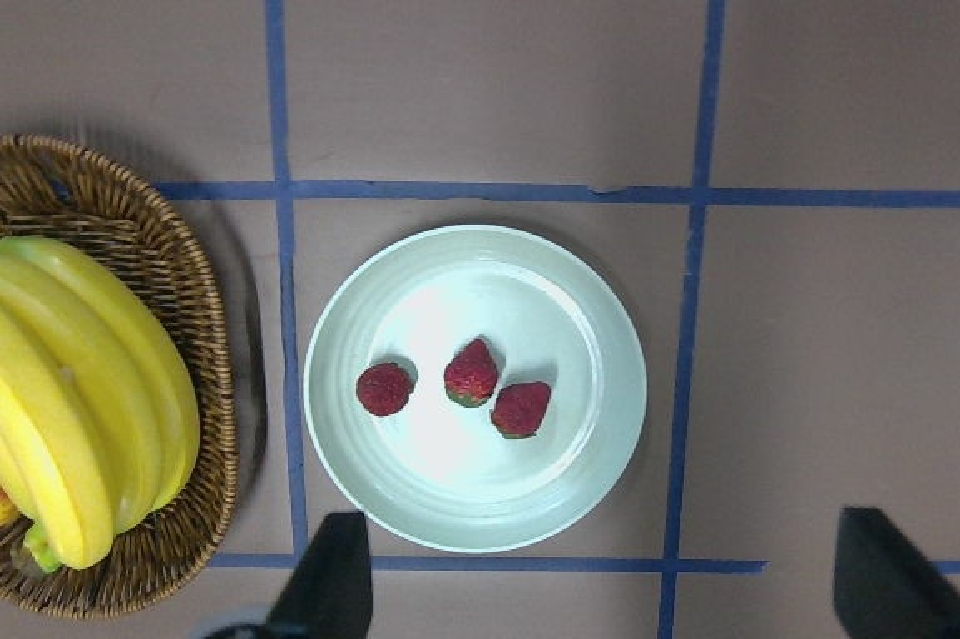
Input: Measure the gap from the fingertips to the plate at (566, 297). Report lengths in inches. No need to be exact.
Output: approximately 12 inches
